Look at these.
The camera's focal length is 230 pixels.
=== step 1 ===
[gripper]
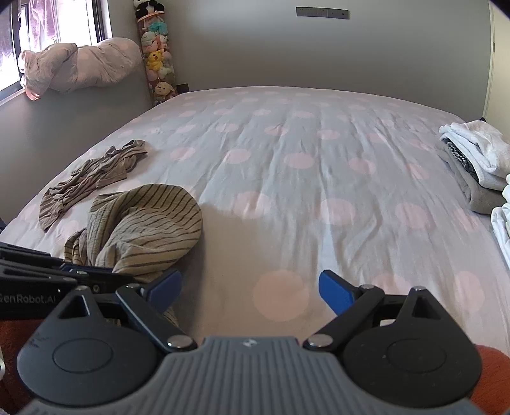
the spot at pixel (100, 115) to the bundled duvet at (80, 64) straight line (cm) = 52
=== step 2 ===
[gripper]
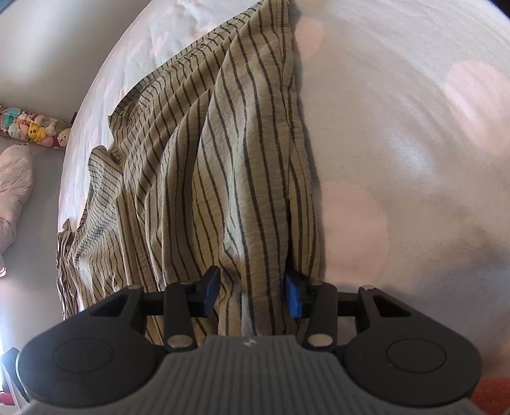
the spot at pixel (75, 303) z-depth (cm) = 48
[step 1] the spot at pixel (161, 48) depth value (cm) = 170
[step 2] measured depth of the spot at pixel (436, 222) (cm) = 10
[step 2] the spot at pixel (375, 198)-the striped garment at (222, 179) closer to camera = spot at pixel (375, 198)
